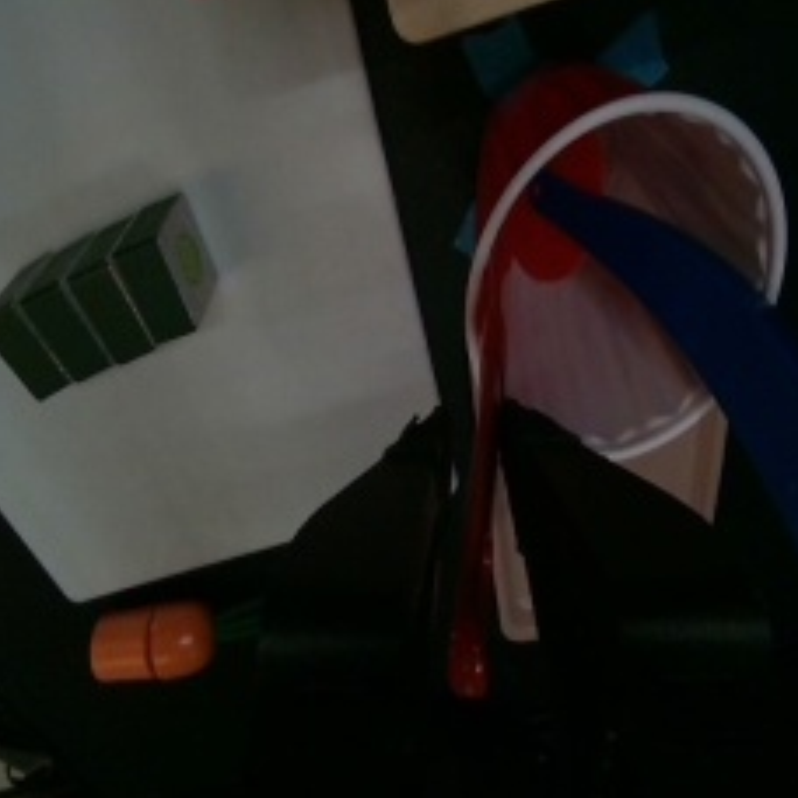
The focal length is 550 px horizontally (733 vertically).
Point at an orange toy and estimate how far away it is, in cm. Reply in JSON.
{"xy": [148, 642], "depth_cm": 36.1}
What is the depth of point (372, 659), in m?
0.070
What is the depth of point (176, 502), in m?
0.339
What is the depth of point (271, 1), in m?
0.222
